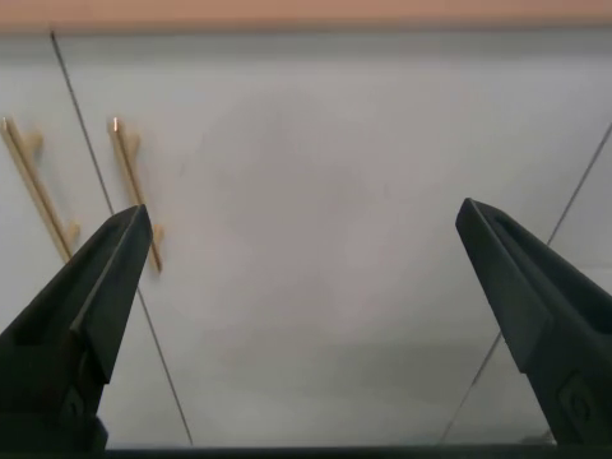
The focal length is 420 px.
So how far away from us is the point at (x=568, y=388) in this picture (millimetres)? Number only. 82
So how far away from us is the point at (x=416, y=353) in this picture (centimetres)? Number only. 48.2
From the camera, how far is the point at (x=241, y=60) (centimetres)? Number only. 24.2
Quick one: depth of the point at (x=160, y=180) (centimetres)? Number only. 29.8
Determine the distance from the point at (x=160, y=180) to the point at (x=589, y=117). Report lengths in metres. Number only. 0.300
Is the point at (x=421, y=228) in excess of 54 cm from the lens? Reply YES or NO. NO
